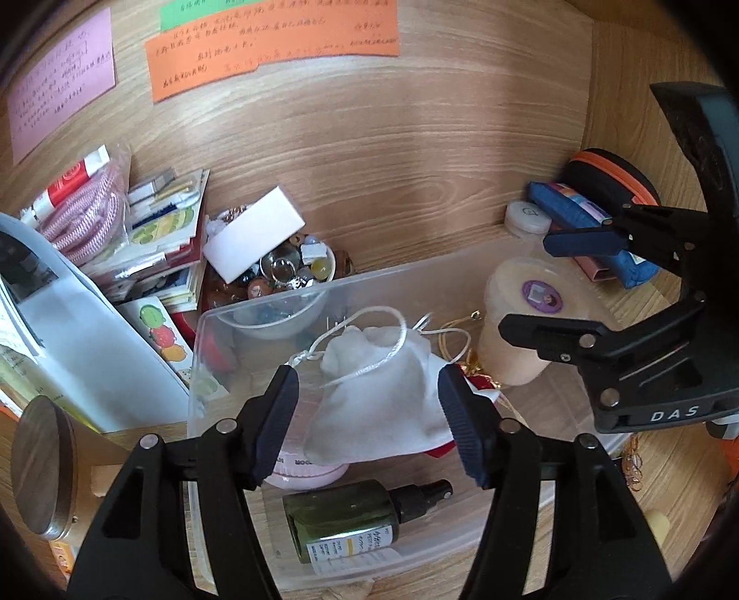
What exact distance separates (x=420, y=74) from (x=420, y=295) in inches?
8.02

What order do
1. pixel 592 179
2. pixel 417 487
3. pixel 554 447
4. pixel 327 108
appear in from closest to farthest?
pixel 554 447
pixel 417 487
pixel 327 108
pixel 592 179

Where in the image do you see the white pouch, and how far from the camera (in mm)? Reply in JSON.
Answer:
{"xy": [379, 393], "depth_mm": 119}

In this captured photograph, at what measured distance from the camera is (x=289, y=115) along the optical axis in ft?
0.628

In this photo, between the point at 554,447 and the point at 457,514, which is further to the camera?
the point at 457,514

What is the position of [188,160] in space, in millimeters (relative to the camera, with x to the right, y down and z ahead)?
(-150, -115, 180)

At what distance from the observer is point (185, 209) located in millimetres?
142

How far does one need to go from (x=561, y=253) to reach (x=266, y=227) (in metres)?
0.197

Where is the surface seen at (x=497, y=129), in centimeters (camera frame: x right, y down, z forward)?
(14.6, -19.4, 25.9)

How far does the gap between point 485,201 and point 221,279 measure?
31.0 cm

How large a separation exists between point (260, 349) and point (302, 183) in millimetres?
148

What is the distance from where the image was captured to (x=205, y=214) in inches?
7.81

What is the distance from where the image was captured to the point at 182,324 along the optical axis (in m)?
0.154

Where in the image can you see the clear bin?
(462,281)

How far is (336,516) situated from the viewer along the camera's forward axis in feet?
0.343

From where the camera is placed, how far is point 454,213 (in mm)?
320

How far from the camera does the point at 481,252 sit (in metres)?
0.190

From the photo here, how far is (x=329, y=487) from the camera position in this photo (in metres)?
0.125

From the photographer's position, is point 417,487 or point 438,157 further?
point 438,157
